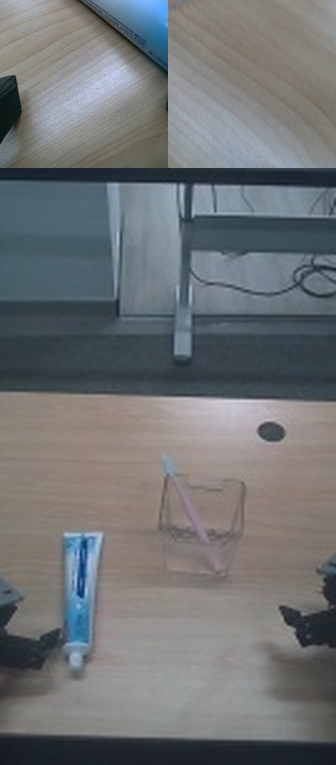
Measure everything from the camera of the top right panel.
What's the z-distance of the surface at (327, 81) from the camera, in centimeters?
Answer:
18.7 cm.
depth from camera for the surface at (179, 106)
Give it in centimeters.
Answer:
15.5 cm.
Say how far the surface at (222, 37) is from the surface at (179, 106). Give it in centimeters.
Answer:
6.0 cm.
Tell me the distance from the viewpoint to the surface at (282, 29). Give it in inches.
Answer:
7.9 in.
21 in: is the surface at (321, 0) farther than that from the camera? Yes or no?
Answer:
No.
